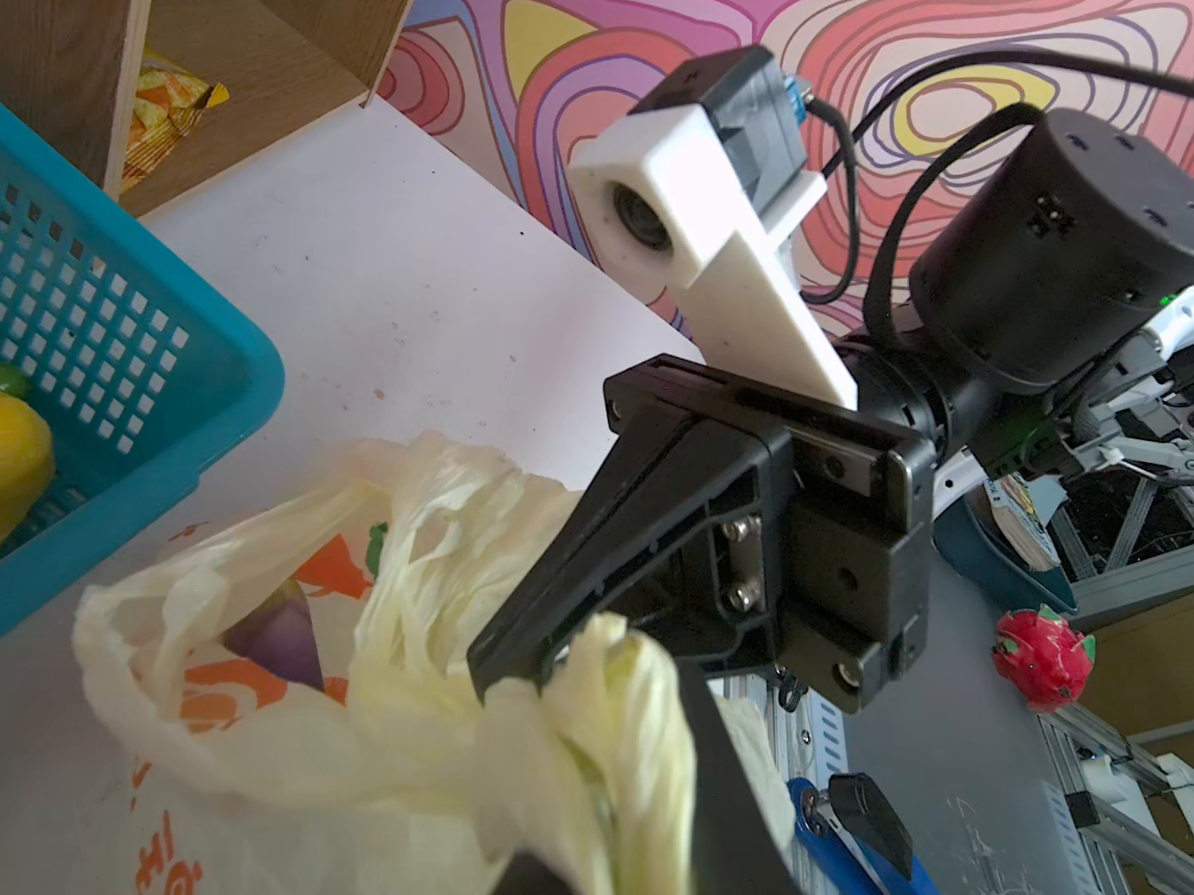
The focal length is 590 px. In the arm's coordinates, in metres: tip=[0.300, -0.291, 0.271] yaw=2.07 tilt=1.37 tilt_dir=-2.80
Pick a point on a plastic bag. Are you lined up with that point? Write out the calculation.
Plastic bag: at (547, 772)
Where the gripper would land if lowered straight down: below the image
Gap right in the image ≈ -0.021 m
Gap up in the image ≈ -0.014 m (measured in the arm's xy plane; from this camera angle, the point appears above the landing spot)
Image right, in the arm's axes = (cos(yaw), sin(yaw)) = (cos(2.07), sin(2.07)) = (-0.479, 0.878)
Image up, in the arm's axes = (-sin(yaw), cos(yaw)) = (-0.878, -0.479)
Move = gap right * image right + gap up * image up = -0.021 * (-0.479, 0.878) + (-0.014) * (-0.878, -0.479) = (0.022, -0.012) m
Target = tip + move = (0.300, -0.291) + (0.022, -0.012) = (0.322, -0.303) m
Length of the move = sqrt(0.022^2 + (-0.012)^2) = 0.025 m
Lined up (within 0.02 m)? 0.025 >= 0.02, so no
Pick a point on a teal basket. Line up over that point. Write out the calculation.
Teal basket: at (158, 378)
Where the gripper would land if lowered straight down: below the image
Gap right in the image ≈ -0.126 m
Gap up in the image ≈ 0.162 m
Image right, in the arm's axes = (cos(yaw), sin(yaw)) = (cos(2.07), sin(2.07)) = (-0.479, 0.878)
Image up, in the arm's axes = (-sin(yaw), cos(yaw)) = (-0.878, -0.479)
Move = gap right * image right + gap up * image up = -0.126 * (-0.479, 0.878) + 0.162 * (-0.878, -0.479) = (-0.082, -0.188) m
Target = tip + move = (0.300, -0.291) + (-0.082, -0.188) = (0.218, -0.479) m
Length of the move = sqrt((-0.082)^2 + (-0.188)^2) = 0.205 m
Lined up to begin with (within 0.02 m)? 0.205 >= 0.02, so no
